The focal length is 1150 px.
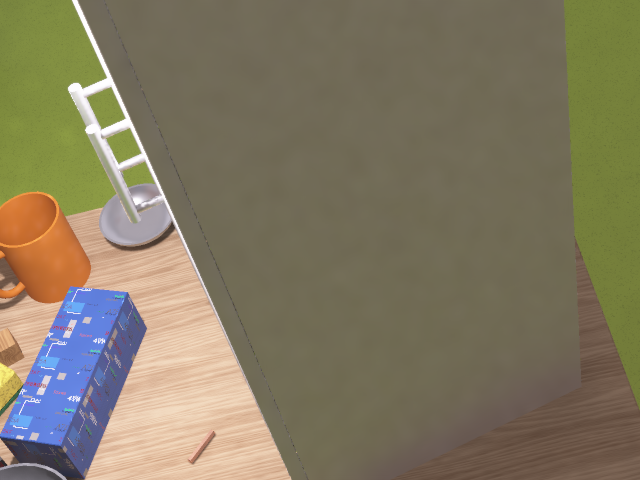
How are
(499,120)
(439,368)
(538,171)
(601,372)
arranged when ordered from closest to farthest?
(499,120), (538,171), (439,368), (601,372)

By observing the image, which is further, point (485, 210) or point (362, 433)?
point (362, 433)

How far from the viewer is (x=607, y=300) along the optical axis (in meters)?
1.986

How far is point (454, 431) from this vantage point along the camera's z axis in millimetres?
1145

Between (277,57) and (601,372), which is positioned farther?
(601,372)

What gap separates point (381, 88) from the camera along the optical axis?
79.5cm

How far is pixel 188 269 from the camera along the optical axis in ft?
4.564

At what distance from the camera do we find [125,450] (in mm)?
1244

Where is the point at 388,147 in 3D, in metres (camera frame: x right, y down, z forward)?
(0.050, -0.067, 0.836)

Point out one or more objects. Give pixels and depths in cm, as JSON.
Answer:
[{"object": "box", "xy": [75, 381], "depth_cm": 122.4}]

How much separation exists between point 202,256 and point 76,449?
1.472 ft

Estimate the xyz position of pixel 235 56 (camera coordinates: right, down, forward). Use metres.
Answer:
(-0.053, -0.116, 0.727)

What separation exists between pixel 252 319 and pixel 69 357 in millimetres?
409

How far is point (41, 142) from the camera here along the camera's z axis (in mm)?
2541

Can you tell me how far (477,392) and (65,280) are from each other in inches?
21.17

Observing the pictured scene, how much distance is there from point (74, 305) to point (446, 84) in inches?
24.69

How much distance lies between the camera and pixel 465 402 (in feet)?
3.662

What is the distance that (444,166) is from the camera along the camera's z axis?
2.868 feet
